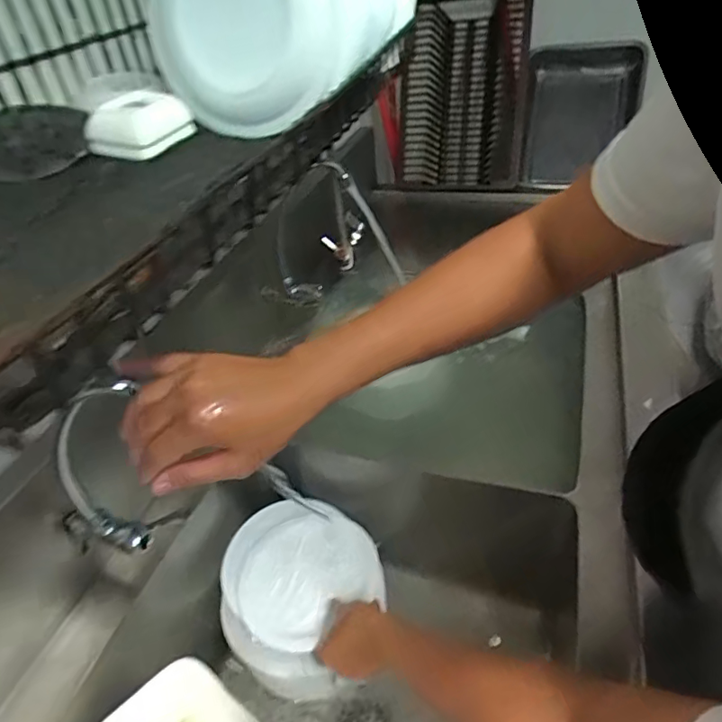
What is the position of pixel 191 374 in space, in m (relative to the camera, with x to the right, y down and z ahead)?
(-0.127, 0.010, 0.383)

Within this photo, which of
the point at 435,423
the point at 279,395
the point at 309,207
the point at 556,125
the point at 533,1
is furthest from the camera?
the point at 556,125

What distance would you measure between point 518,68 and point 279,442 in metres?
1.15

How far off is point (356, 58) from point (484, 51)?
39.95 inches

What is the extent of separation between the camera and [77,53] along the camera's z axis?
509mm

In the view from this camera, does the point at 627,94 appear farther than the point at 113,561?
Yes

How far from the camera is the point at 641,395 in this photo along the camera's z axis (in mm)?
702

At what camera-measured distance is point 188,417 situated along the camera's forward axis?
1.196ft

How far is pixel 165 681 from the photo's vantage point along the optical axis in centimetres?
58.7

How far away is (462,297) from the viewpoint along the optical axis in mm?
426

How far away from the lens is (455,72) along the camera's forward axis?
1263 millimetres

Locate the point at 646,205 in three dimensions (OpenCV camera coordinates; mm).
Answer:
(193, -105, 346)

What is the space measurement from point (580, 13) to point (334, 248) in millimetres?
773

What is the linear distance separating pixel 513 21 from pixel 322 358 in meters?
1.10

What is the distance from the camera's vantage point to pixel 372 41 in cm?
45.8

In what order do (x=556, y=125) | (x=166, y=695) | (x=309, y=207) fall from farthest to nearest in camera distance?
(x=556, y=125)
(x=309, y=207)
(x=166, y=695)

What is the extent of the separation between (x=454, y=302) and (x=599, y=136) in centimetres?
109.0

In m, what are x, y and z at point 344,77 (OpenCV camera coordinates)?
(-0.014, -0.238, 0.431)

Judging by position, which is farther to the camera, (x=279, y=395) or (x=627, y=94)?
(x=627, y=94)

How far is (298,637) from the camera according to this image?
2.085 ft

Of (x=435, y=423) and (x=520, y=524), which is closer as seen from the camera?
(x=520, y=524)

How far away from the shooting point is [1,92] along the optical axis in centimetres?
48.4

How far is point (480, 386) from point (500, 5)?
0.86 metres
